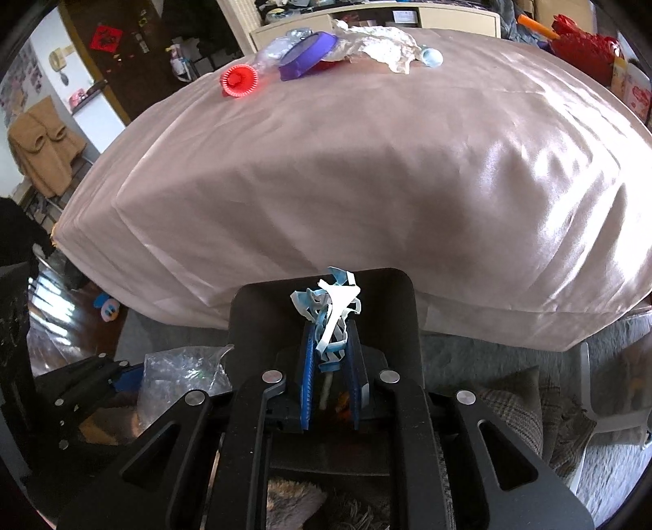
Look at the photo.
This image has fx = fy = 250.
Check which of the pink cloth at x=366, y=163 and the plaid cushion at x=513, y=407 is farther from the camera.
plaid cushion
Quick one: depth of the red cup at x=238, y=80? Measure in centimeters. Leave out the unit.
19.7
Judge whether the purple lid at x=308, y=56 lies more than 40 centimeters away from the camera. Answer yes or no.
no
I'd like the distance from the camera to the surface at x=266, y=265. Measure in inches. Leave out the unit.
9.2
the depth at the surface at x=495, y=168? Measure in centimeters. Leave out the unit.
9.6
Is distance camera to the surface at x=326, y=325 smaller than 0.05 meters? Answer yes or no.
no
